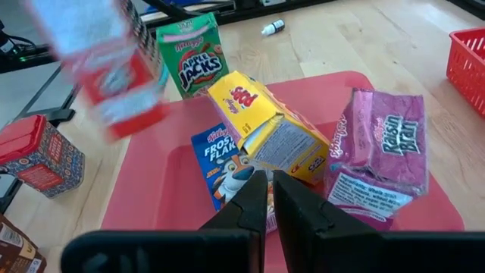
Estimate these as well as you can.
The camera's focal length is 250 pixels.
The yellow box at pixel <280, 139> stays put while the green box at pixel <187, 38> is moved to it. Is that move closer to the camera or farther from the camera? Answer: closer
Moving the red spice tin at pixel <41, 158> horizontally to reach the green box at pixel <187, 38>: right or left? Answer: right
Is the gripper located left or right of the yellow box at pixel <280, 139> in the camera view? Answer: left
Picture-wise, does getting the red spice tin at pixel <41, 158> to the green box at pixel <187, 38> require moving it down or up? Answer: up
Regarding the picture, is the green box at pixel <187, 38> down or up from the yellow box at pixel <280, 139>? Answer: up
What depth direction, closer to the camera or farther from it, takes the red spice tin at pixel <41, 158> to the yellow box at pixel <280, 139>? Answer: closer
